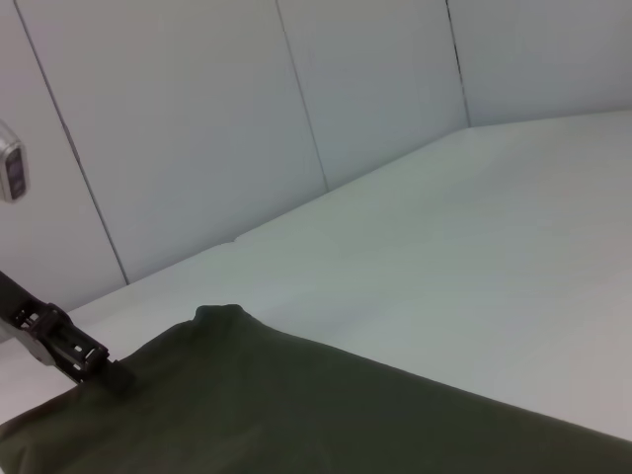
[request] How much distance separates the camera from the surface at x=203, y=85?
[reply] approx. 0.901 m
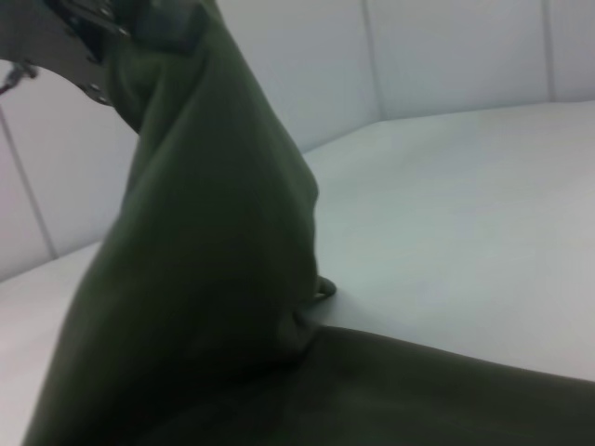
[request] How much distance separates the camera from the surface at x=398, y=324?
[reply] approx. 0.396 m
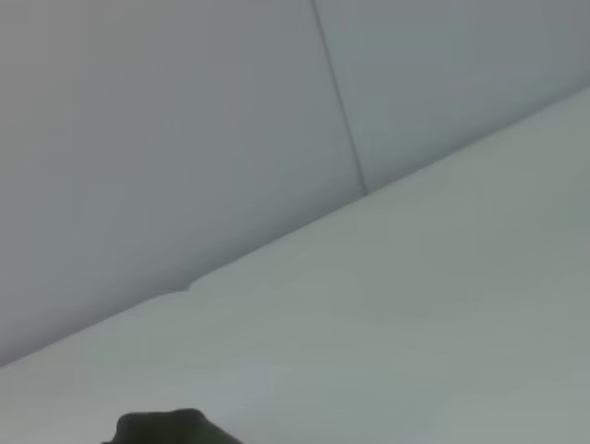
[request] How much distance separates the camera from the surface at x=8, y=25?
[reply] approx. 0.867 m
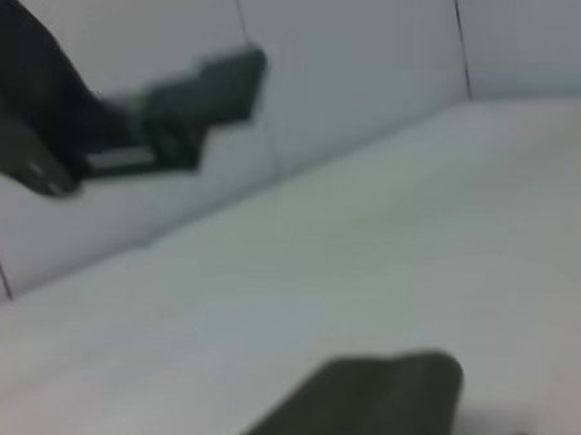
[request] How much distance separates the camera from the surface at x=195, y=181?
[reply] approx. 0.977 m
